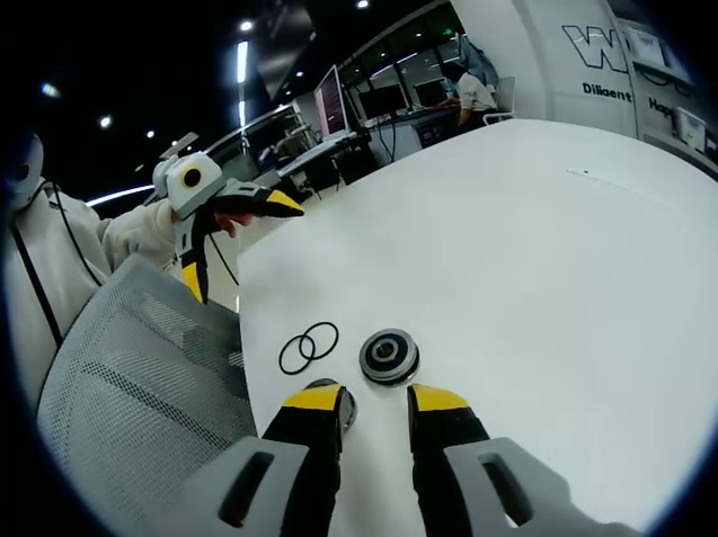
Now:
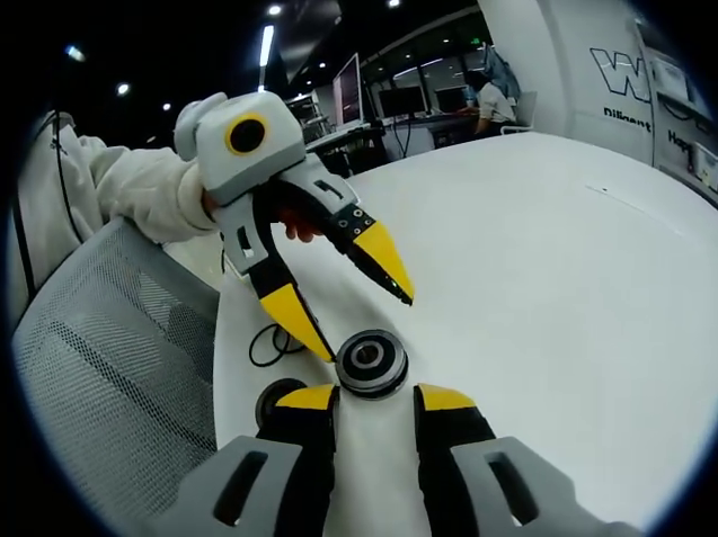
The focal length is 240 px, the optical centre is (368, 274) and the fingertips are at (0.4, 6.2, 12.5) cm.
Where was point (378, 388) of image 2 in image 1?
[397, 376]
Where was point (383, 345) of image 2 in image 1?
[398, 341]
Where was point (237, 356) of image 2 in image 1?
[268, 368]
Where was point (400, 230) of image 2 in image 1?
[396, 235]
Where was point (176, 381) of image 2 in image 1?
[213, 399]
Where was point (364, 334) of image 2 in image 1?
[381, 334]
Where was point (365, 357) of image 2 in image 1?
[383, 352]
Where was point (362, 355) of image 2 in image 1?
[380, 351]
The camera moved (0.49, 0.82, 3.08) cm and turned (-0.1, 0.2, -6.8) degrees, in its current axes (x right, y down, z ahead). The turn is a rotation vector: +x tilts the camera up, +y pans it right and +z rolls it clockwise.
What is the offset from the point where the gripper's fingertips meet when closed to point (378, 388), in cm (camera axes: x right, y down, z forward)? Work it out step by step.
Match in image 1: (397, 376)
Lens distortion: small
With the camera's turn undone = (397, 376) rotated by (0.1, -0.2, 6.8) degrees = (384, 378)
Shift in y = 378 - 388 = -10 px
Pixels from centre = 378 - 274 = 104 px
Depth = (focal length * move down - pixels from centre * move ahead) / shift = (240 * 0.82 - 104 * 3.08) / (-10) = (196.8 - 320.32) / (-10) = -123.52 / (-10) = 12.4 cm
Right of the camera ≈ 0.6 cm
Down from the camera ≈ 6.5 cm
From the fingertips = (right, down, depth) - fingertips = (0.6, 6.5, 12.4) - (0.4, 6.2, 12.5) = (0.2, 0.3, -0.1) cm
Between the fingers? yes
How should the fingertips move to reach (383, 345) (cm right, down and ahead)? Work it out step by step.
Match in image 1: (398, 341)
Lens distortion: small
With the camera's turn undone = (398, 341) rotated by (0.1, -0.2, 6.8) degrees = (389, 344)
Shift in x = 389 - 383 = 6 px, too small to triangulate
Depth by eye ≈ 13.4 cm
Right of the camera = (x - centre x) * depth / focal length = (383 - 368) * 13.4 / 240 = 0.8 cm
Down from the camera = (y - centre y) * depth / focal length = (345 - 274) * 13.4 / 240 = 4.0 cm
From the fingertips = (right, down, depth) - fingertips = (0.8, 4.0, 13.4) - (0.4, 6.2, 12.5) = (0.4, -2.2, 0.9) cm
Between the fingers? no
